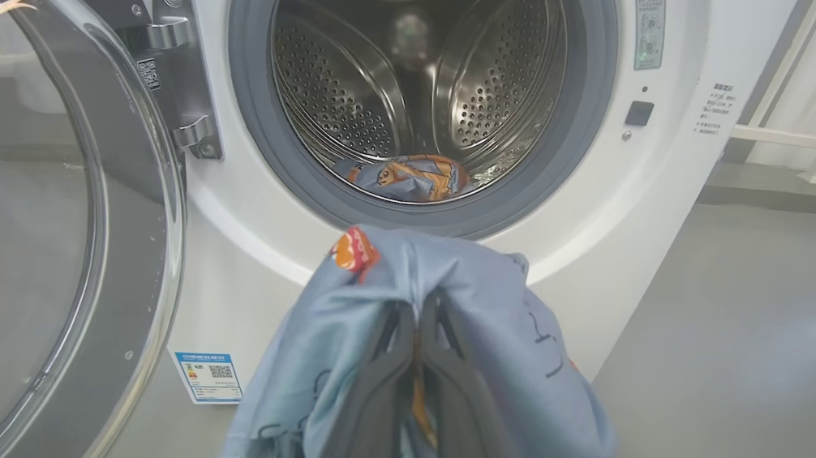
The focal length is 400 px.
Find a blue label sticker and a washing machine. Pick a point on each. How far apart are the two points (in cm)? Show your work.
Blue label sticker: at (207, 369), depth ≈ 48.7 cm
Washing machine: at (196, 75), depth ≈ 31.5 cm
Gap in the image plane ≈ 31.3 cm
Depth gap = 48.7 - 31.5 = 17.2 cm
Distance = √(gap in the image plane² + depth gap²) = √(31.3² + 17.2²) = 35.7 cm
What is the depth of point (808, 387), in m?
0.701
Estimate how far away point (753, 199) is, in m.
1.287
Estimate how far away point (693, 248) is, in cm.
105.0
